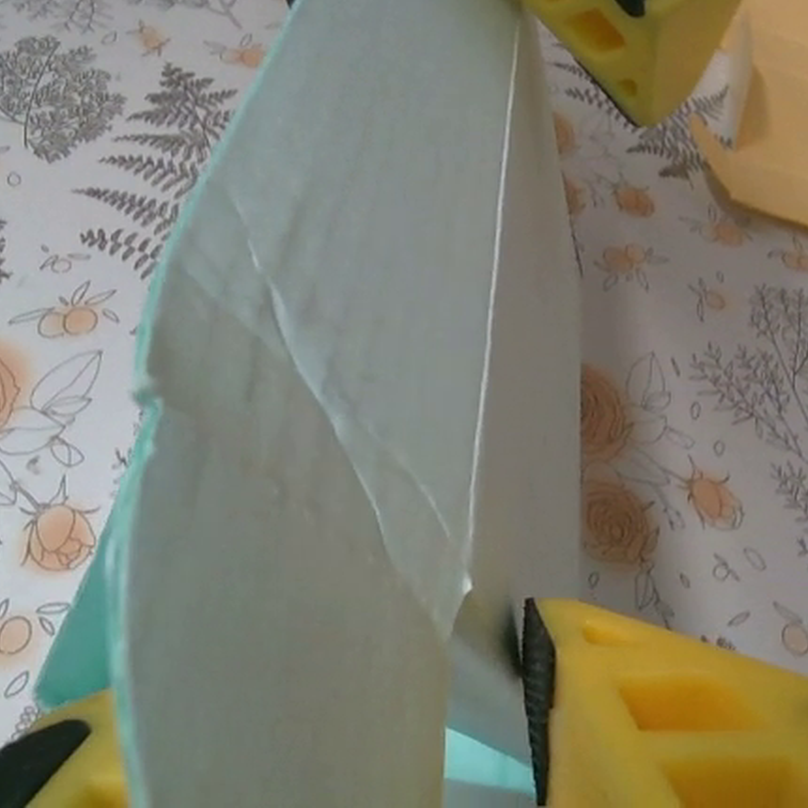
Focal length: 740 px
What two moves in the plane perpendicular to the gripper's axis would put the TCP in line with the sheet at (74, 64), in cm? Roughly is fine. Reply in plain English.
The sideways and vertical offset from the gripper's axis to the sheet at (74, 64) is 15 centimetres to the left and 5 centimetres up.
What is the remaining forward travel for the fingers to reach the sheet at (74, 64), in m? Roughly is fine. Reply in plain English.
The gripper's remaining advance to be level with the sheet at (74, 64) is 0.26 metres.
